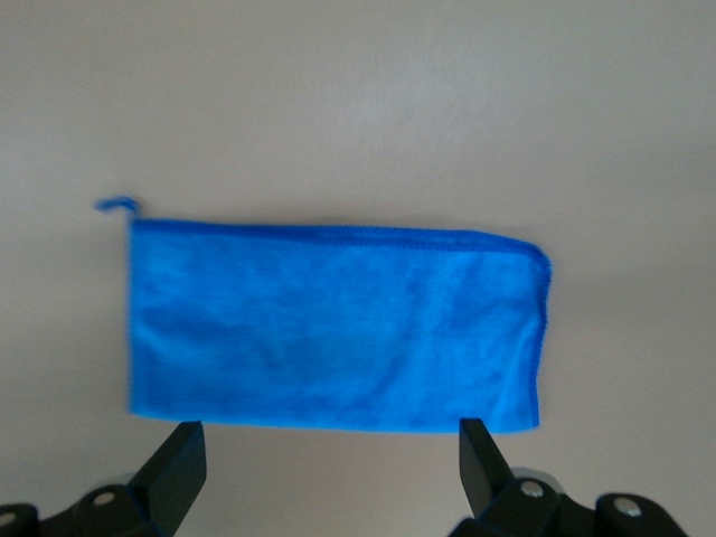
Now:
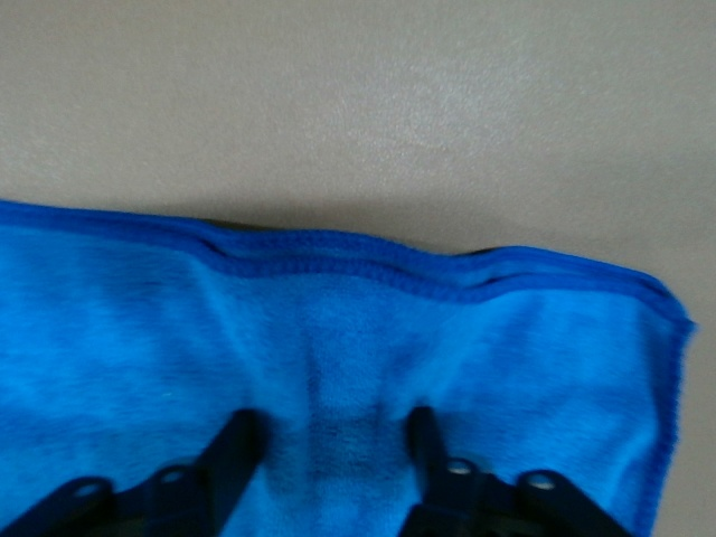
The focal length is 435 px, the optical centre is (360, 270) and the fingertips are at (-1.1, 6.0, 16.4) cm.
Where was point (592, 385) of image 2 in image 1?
[509, 298]
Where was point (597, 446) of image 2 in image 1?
[512, 328]
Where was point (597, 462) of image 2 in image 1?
[512, 336]
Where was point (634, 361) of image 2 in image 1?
[529, 286]
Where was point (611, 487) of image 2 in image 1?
[519, 349]
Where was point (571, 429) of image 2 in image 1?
[499, 319]
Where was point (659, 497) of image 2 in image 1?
[540, 357]
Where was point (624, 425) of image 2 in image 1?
[524, 317]
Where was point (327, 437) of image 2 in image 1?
[374, 326]
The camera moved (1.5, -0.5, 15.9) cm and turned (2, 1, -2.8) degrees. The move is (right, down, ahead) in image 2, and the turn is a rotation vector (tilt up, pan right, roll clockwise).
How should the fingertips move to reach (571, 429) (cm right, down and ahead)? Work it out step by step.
Same point in image 1: (499, 319)
Lens distortion: small
With the camera's turn undone = (499, 319) rotated by (-2, -1, 2.8) degrees = (488, 341)
Parallax in y = 341 − 429 = -88 px
Pixels from centre = 341 − 270 = 71 px
Depth = (focal length × move down − pixels from centre × move ahead) ÷ parallax = (435 × (-0.5) − 71 × 15.9) ÷ (-88) = (-217.5 − 1128.9) ÷ (-88) = -1346.4 ÷ (-88) = 15.3 cm
Right of the camera = (x − centre x) × depth ÷ focal length = (571 − 360) × 15.3 ÷ 435 = 7.4 cm
Down from the camera = (y − centre y) × depth ÷ focal length = (429 − 270) × 15.3 ÷ 435 = 5.6 cm
Offset = (right, down, depth) − fingertips = (7.4, 5.6, 15.3) − (-1.1, 6.0, 16.4) = (8.5, -0.4, -1.1) cm
Between the fingers? no
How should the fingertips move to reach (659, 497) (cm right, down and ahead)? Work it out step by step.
Same point in image 1: (540, 357)
Lens distortion: small
With the camera's turn undone = (540, 357) rotated by (-2, -1, 2.8) degrees = (528, 381)
Parallax in x = 528 − 659 = -131 px
Pixels from centre = 528 − 360 = 168 px
Depth = (focal length × move right − pixels from centre × move ahead) ÷ parallax = (435 × 1.5 − 168 × 15.9) ÷ (-131) = (652.5 − 2671.2) ÷ (-131) = -2018.7 ÷ (-131) = 15.4 cm
Right of the camera ≈ 10.7 cm
Down from the camera ≈ 8.2 cm
Offset = (right, down, depth) − fingertips = (10.7, 8.2, 15.4) − (-1.1, 6.0, 16.4) = (11.8, 2.2, -1.0) cm
Between the fingers? no
